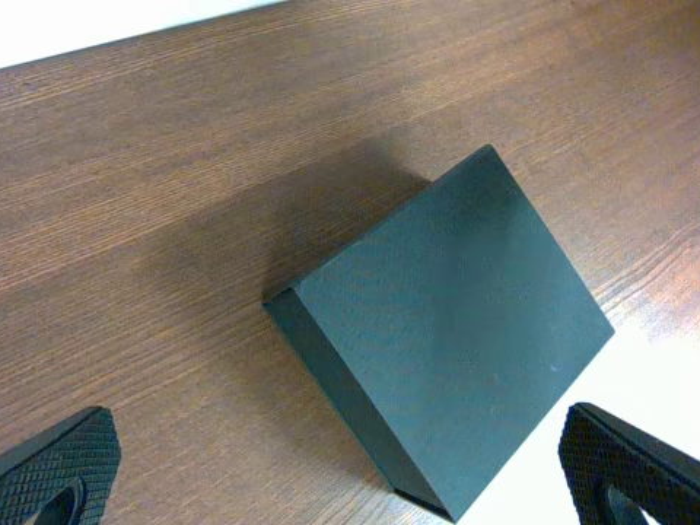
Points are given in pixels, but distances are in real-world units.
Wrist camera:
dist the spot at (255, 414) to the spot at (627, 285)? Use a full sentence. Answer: Measured in 3D, the distance from the spot at (255, 414) to the spot at (627, 285) is 42.0 cm.
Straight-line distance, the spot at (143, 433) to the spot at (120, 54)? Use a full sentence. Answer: In the real scene, the spot at (143, 433) and the spot at (120, 54) are separated by 28.2 cm, point to point.
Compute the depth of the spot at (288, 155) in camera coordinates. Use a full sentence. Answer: Looking through the camera, the spot at (288, 155) is about 39.6 cm away.
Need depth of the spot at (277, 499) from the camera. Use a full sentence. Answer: The range from the camera to the spot at (277, 499) is 33.4 cm.
